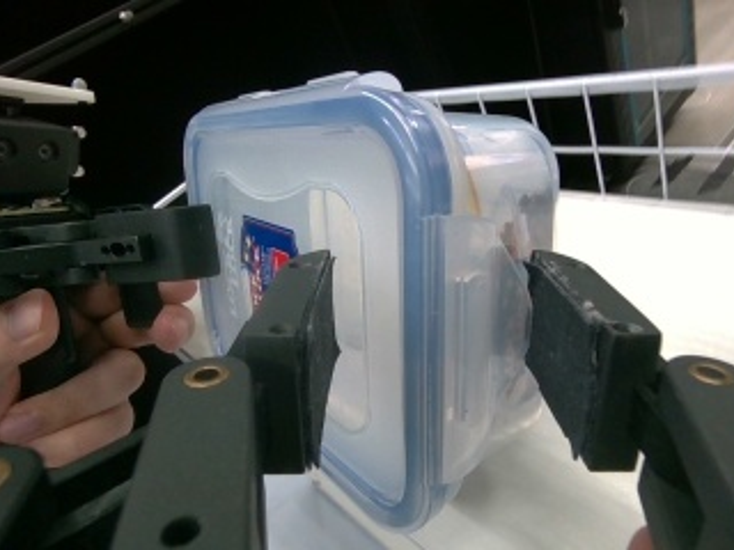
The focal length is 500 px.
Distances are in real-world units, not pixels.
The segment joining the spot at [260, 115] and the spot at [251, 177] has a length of 1 in.
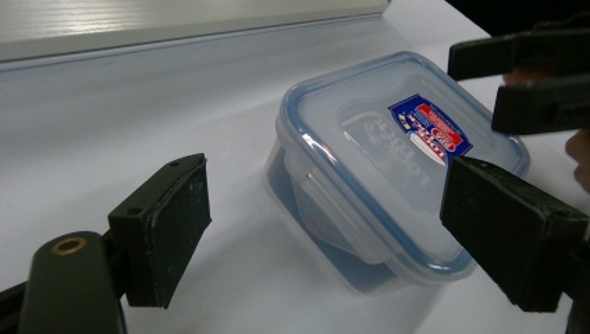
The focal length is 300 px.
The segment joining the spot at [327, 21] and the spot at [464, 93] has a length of 6 in.
